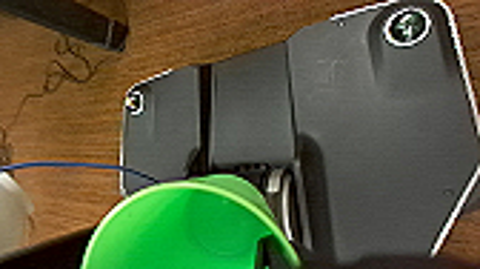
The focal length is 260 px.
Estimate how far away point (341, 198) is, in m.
0.368
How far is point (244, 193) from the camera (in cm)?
13.1
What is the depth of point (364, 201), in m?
0.359
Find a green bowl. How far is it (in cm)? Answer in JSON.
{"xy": [190, 230], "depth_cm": 17.4}
